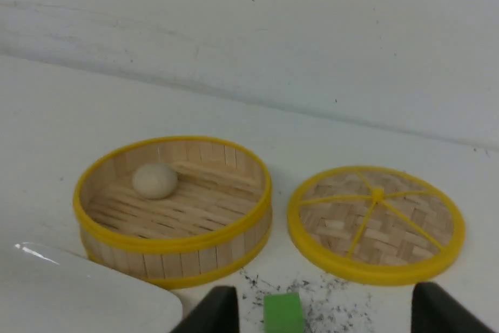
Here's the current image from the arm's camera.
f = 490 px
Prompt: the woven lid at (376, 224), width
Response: approx. 21.3 centimetres

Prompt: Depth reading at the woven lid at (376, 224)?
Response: approx. 57.8 centimetres

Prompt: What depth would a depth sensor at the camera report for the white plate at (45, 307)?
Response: approx. 48.8 centimetres

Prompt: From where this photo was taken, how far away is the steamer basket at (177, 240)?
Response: approx. 49.1 centimetres

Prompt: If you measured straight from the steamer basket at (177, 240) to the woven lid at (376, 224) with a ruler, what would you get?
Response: approx. 23.0 centimetres

